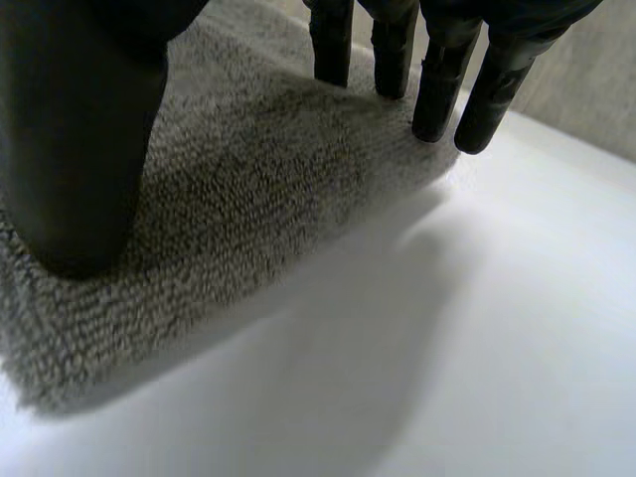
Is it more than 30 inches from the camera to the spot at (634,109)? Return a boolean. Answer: False
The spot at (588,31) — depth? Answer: About 18.6 inches
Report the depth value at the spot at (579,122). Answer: About 19.9 inches
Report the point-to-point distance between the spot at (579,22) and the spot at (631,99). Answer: About 4.5 inches
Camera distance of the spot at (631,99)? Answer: About 18.3 inches
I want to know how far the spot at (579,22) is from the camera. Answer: About 18.8 inches
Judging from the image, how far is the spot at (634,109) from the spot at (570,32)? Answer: About 4.8 inches
